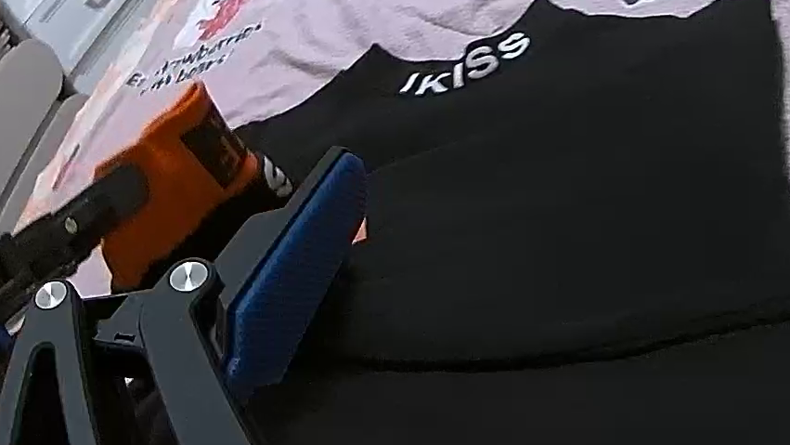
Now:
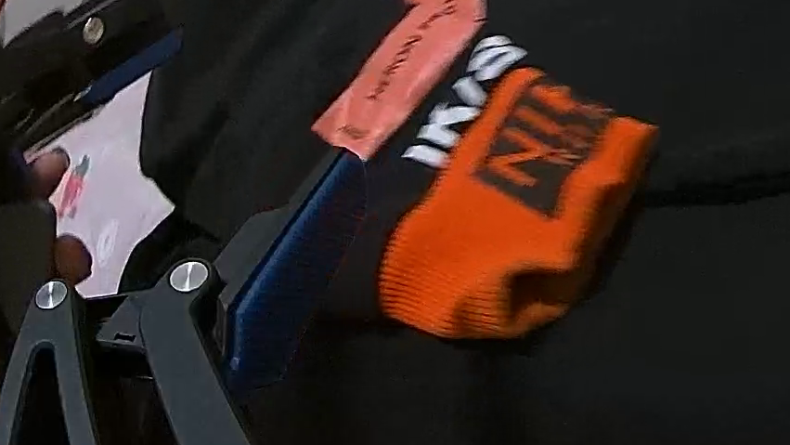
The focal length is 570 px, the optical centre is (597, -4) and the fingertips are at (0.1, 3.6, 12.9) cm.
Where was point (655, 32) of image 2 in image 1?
[482, 253]
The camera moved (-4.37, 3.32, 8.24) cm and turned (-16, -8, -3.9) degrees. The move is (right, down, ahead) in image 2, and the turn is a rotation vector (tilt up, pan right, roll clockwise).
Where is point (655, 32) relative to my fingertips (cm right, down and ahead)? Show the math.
Match in image 1: (482, 253)
Lens distortion: too large to triangulate
Estimated depth ≈ 18.6 cm
Right of the camera = (x − centre x) × depth ÷ focal length = (655 − 597) × 18.6 ÷ 570 = 1.9 cm
Down from the camera = (y − centre y) × depth ÷ focal length = (32 − (-4)) × 18.6 ÷ 570 = 1.2 cm
From the fingertips = (right, down, depth) − fingertips = (1.9, 1.2, 18.6) − (0.1, 3.6, 12.9) = (1.8, -2.4, 5.7) cm
If I closed now, would that point be between the fingertips? no
